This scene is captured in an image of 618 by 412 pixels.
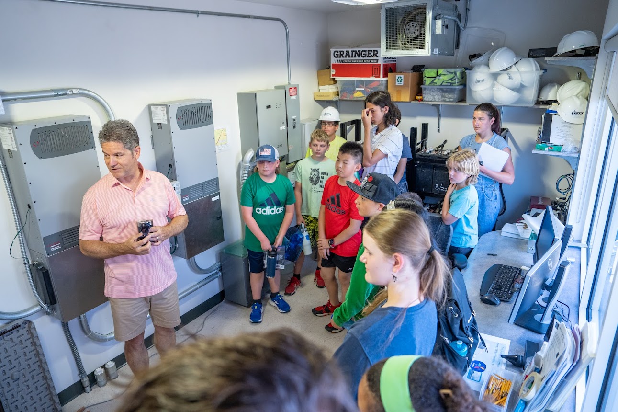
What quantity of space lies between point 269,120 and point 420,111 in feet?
6.08

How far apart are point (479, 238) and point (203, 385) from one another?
3.22 meters

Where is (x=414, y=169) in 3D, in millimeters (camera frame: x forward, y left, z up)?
(4406, -1128, 390)

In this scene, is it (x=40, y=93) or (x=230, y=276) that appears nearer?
(x=40, y=93)

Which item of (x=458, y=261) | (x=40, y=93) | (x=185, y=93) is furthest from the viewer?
(x=185, y=93)

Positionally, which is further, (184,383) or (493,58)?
(493,58)

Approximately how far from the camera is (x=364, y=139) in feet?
12.3

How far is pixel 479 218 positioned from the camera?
3445 mm

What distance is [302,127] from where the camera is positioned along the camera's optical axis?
4637mm

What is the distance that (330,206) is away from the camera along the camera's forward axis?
324cm

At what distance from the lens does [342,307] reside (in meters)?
2.19

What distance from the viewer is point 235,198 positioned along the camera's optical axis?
3.99 metres

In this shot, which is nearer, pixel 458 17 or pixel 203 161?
pixel 203 161

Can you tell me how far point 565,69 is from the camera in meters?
3.85

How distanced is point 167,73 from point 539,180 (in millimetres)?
3695

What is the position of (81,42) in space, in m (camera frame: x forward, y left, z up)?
(2.57, 1.42, 1.02)

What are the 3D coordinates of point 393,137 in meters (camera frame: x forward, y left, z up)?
(3.71, -0.76, 0.62)

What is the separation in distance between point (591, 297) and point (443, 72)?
2.62 meters

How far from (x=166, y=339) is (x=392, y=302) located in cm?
196

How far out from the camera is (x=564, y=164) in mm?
4074

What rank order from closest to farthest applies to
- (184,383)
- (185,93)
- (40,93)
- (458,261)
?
(184,383), (40,93), (458,261), (185,93)

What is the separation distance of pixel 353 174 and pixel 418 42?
5.37 ft

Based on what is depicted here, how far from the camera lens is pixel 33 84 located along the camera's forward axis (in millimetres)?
2391
